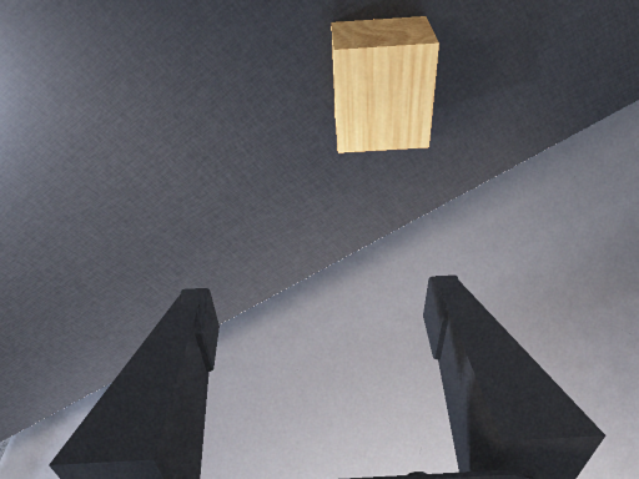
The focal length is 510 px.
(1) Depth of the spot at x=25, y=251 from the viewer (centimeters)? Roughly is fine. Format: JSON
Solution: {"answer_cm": 44}
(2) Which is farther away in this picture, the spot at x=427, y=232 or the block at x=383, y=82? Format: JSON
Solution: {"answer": "spot at x=427, y=232"}
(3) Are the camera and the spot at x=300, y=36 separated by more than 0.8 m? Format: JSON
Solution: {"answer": false}
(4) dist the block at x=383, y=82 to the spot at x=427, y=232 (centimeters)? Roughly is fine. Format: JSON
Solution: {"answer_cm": 30}
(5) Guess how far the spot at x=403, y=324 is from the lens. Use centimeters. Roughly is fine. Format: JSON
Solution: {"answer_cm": 51}
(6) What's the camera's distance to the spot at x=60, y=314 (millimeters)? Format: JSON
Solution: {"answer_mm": 497}
